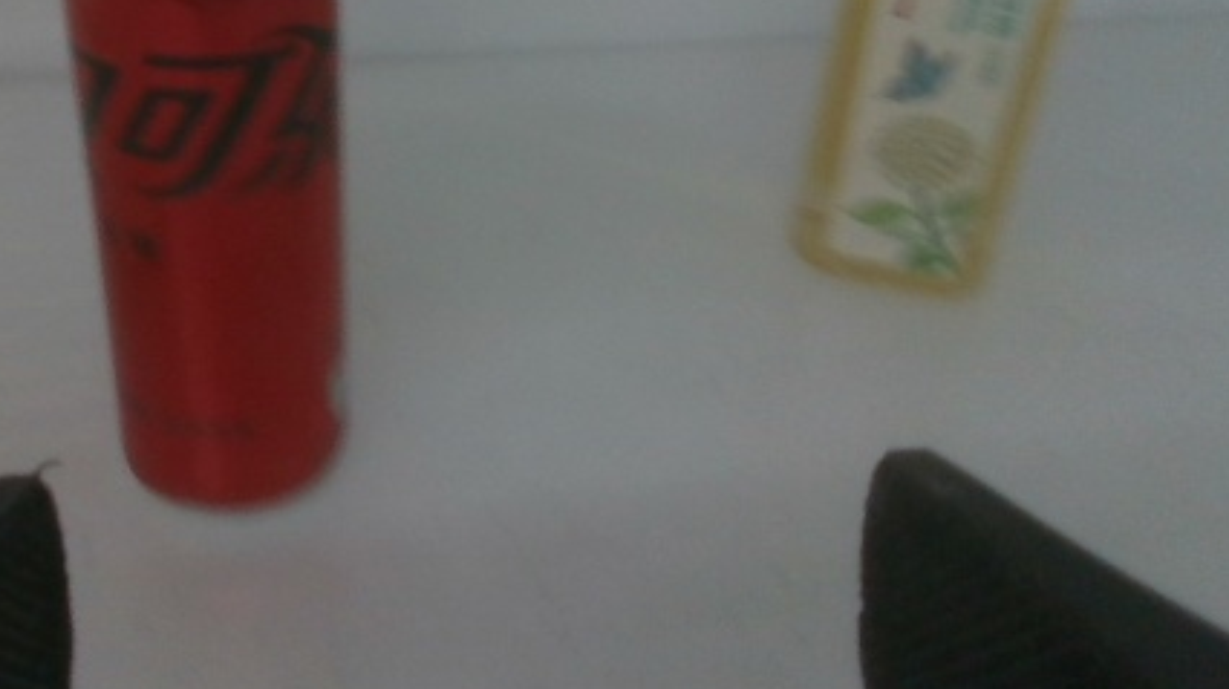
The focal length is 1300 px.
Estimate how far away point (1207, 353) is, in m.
0.40
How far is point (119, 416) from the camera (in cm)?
31.7
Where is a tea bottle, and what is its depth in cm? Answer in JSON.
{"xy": [950, 24], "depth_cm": 36.9}
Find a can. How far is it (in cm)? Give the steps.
Location: (209, 171)
Opposite edges: (92, 176), (340, 168)
Size in the image = √((340 - 92)² + (176 - 168)²) = 248 px
Actual size ≈ 5.1 cm
Depth = focal length × actual size / size in the image = 1300 × 5.1 / 248 = 26.7 cm
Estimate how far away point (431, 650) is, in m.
0.29
